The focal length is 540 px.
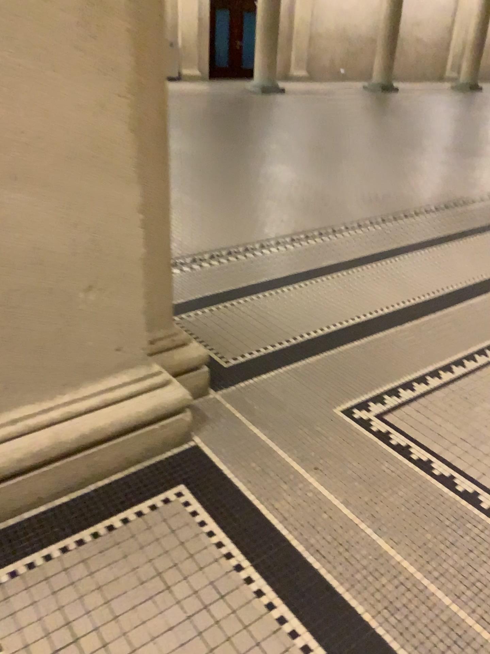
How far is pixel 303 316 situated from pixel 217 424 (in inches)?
35.1

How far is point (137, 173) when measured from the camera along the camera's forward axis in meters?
1.38

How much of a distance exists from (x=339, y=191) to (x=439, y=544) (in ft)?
11.8

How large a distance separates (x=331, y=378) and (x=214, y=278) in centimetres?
104

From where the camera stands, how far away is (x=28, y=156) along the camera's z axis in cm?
117

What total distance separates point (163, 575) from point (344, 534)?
1.53 ft

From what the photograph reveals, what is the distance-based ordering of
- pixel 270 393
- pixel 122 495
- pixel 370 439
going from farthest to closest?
pixel 270 393 > pixel 370 439 > pixel 122 495

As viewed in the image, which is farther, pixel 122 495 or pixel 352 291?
pixel 352 291

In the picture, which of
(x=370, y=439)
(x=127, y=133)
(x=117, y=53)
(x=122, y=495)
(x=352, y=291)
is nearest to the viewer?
(x=117, y=53)

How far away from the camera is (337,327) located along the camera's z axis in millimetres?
2432

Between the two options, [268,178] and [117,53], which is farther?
[268,178]

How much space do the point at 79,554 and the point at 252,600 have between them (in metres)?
0.43

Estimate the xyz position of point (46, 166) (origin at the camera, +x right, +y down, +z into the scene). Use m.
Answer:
(-0.44, -0.34, 1.20)

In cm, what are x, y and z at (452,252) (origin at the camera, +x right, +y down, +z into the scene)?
(130, -42, 339)

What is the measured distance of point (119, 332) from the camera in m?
1.50

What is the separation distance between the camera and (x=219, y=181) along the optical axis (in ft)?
15.0

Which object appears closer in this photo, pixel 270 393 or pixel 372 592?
pixel 372 592

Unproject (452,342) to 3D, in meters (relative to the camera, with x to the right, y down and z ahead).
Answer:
(0.89, 0.10, 2.34)

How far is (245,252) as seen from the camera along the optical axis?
326 cm

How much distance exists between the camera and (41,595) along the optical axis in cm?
121

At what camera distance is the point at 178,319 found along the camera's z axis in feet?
7.91

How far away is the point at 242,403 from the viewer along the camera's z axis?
6.18 ft

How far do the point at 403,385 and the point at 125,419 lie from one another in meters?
1.05
